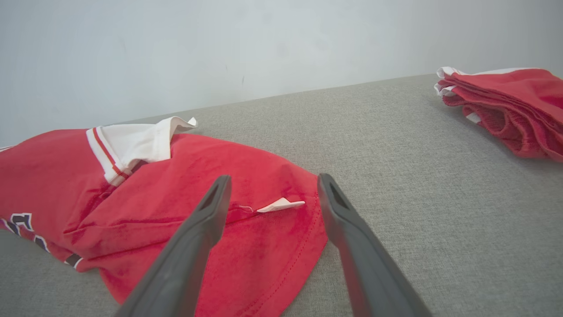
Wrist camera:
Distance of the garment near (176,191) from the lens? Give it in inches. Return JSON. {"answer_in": 7.3}
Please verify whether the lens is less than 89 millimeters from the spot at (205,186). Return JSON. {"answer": false}
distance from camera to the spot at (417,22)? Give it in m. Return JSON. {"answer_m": 0.469}
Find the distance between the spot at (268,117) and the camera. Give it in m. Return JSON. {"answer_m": 0.323}
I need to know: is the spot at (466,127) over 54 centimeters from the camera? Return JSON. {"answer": false}
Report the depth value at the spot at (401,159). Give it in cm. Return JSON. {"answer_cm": 21.0}
